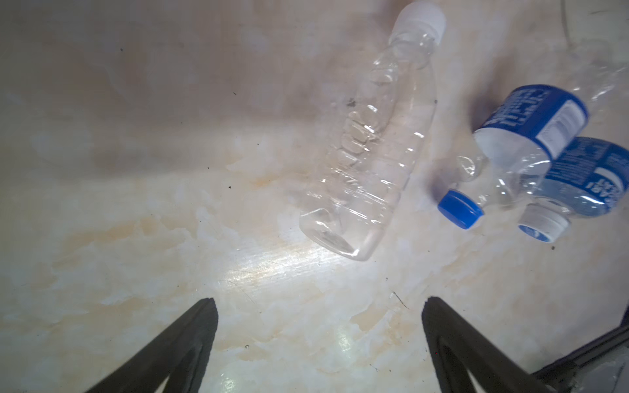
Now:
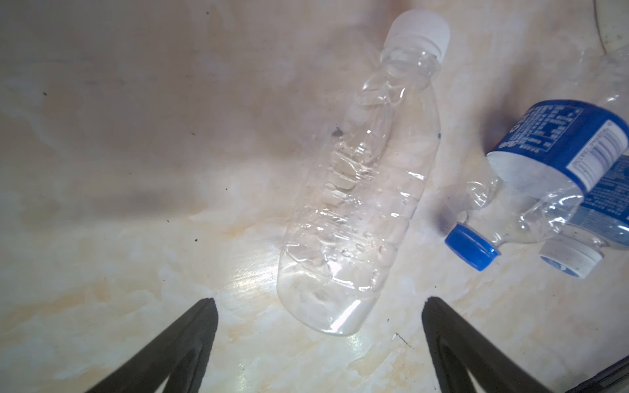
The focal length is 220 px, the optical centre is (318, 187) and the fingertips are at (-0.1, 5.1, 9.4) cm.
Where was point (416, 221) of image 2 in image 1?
[412, 188]
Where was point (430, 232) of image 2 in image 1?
[425, 200]
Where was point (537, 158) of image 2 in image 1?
[514, 130]
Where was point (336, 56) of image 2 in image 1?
[354, 38]
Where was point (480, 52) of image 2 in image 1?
[469, 44]
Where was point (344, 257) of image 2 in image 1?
[353, 213]
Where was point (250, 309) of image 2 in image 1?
[270, 255]
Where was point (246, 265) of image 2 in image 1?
[269, 214]
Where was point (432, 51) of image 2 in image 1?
[432, 35]
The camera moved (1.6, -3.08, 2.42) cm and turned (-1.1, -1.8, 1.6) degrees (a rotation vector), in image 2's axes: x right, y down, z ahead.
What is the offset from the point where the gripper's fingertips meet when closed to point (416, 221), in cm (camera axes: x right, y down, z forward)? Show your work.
Match in image 1: (412, 188)
Lens distortion: small
Without the rotation = (412, 188) rotated by (1.1, 1.8, -1.6) degrees = (420, 181)
Shift in y = 181 - 221 = -40 px
Pixels from centre = 181 - 187 = -6 px
Depth = (focal length × move down - pixels from centre × move ahead) / shift = (220 × (-3.08) - (-6) × 2.42) / (-40) = (-677.6 - (-14.52)) / (-40) = -663.08 / (-40) = 16.6 cm
Right of the camera ≈ 7.4 cm
Down from the camera ≈ 2.4 cm
From the fingertips = (right, down, depth) - fingertips = (7.4, 2.4, 16.6) - (-0.1, 5.1, 9.4) = (7.5, -2.7, 7.2) cm
Is that point where the fingertips would close? no
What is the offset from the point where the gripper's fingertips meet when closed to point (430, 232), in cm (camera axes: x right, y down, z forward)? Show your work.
Match in image 1: (425, 200)
Lens distortion: small
Without the rotation = (425, 200) rotated by (1.1, 1.8, -1.6) degrees = (434, 193)
Shift in y = 193 - 232 = -39 px
Pixels from centre = 193 - 187 = 6 px
Depth = (focal length × move down - pixels from centre × move ahead) / shift = (220 × (-3.08) - 6 × 2.42) / (-39) = (-677.6 - 14.52) / (-39) = -692.12 / (-39) = 17.7 cm
Right of the camera ≈ 9.0 cm
Down from the camera ≈ 3.4 cm
From the fingertips = (right, down, depth) - fingertips = (9.0, 3.4, 17.7) - (-0.1, 5.1, 9.4) = (9.1, -1.7, 8.3) cm
Is that point where the fingertips would close? no
